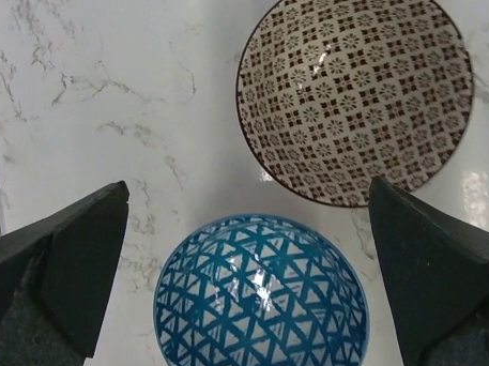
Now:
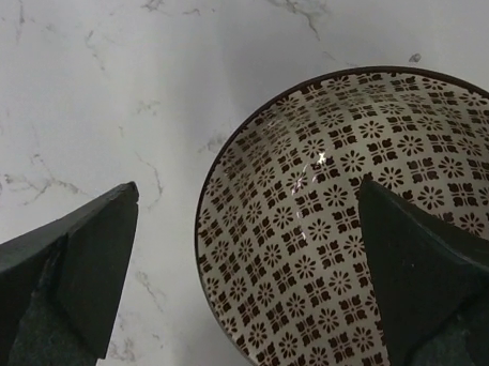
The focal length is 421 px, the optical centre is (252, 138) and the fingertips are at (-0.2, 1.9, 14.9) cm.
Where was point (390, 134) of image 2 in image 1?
[362, 45]
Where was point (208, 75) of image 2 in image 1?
[239, 7]
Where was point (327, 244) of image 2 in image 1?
[316, 125]
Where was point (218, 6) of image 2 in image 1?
out of view
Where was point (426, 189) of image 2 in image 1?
[385, 86]
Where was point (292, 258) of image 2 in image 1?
[291, 129]
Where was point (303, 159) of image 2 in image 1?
[304, 61]
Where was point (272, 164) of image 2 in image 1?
[284, 56]
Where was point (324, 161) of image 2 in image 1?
[318, 64]
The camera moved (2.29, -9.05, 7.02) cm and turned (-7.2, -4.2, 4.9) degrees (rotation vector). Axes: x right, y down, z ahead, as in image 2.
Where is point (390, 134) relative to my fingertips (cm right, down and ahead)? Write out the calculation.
Same point in image 1: (362, 45)
Lens distortion: small
Without the rotation = (362, 45) rotated by (7.2, 4.2, -4.9) degrees = (389, -26)
Parallax in y = -26 - 134 = -160 px
Pixels from centre = -26 - 138 = -164 px
Depth = (focal length · move down - pixels from centre · move ahead) / parallax = (421 · (-9.05) - (-164) · 7.02) / (-160) = (-3810.05 - (-1151.28)) / (-160) = -2658.77 / (-160) = 16.6 cm
Right of the camera = (x - centre x) · depth / focal length = (390 - 252) · 16.6 / 421 = 5.4 cm
Down from the camera = (y - centre y) · depth / focal length = (134 - 138) · 16.6 / 421 = -0.2 cm
Offset = (right, down, depth) - fingertips = (5.4, -0.2, 16.6) - (-0.2, 1.9, 14.9) = (5.6, -2.1, 1.7) cm
If I closed now, would that point be between the fingertips? no
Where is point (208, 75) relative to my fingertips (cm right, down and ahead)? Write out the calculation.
Same point in image 1: (239, 7)
Lens distortion: small
Without the rotation = (239, 7) rotated by (7.2, 4.2, -4.9) degrees = (256, -53)
Parallax in y = -53 - 75 = -128 px
Pixels from centre = -53 - 138 = -191 px
Depth = (focal length · move down - pixels from centre · move ahead) / parallax = (421 · (-9.05) - (-191) · 7.02) / (-128) = (-3810.05 - (-1340.82)) / (-128) = -2469.23 / (-128) = 19.3 cm
Right of the camera = (x - centre x) · depth / focal length = (208 - 252) · 19.3 / 421 = -2.0 cm
Down from the camera = (y - centre y) · depth / focal length = (75 - 138) · 19.3 / 421 = -2.9 cm
Offset = (right, down, depth) - fingertips = (-2.0, -2.9, 19.3) - (-0.2, 1.9, 14.9) = (-1.8, -4.8, 4.4) cm
If I closed now, would that point be between the fingertips? no
